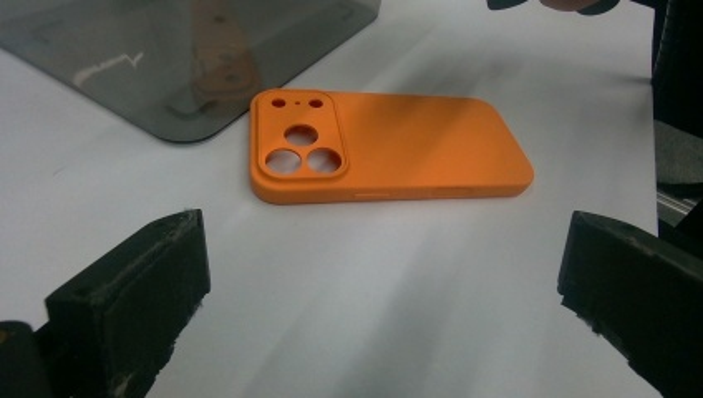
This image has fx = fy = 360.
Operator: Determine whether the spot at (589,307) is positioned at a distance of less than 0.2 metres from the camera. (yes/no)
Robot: yes
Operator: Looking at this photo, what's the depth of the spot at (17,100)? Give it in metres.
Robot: Looks like 0.186 metres.
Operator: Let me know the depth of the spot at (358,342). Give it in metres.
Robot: Roughly 0.139 metres from the viewpoint.
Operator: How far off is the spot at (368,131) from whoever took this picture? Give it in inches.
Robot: It's roughly 7.7 inches from the lens.
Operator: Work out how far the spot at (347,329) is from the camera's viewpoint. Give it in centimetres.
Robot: Approximately 14.1 centimetres.
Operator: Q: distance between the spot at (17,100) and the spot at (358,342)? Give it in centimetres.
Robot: Estimated: 21.2 centimetres.
